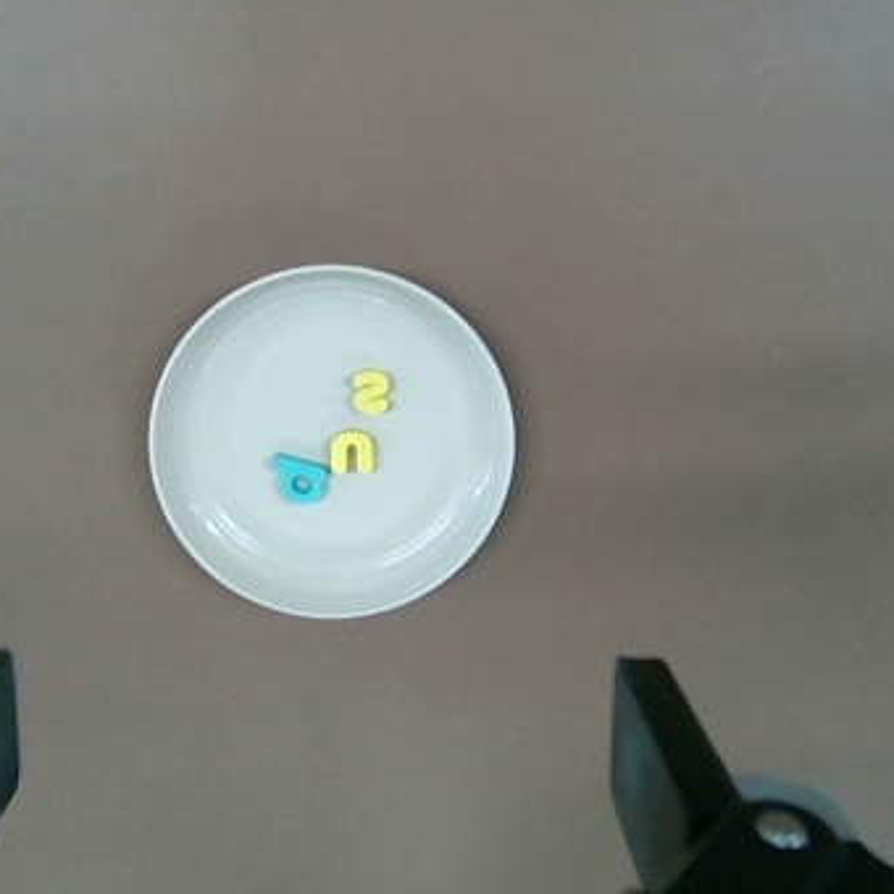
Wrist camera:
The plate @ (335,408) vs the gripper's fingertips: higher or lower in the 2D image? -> higher
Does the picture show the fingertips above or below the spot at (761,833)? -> above
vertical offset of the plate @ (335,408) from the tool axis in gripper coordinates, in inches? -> 1.7 down
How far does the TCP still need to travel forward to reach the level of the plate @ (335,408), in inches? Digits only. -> 15.9
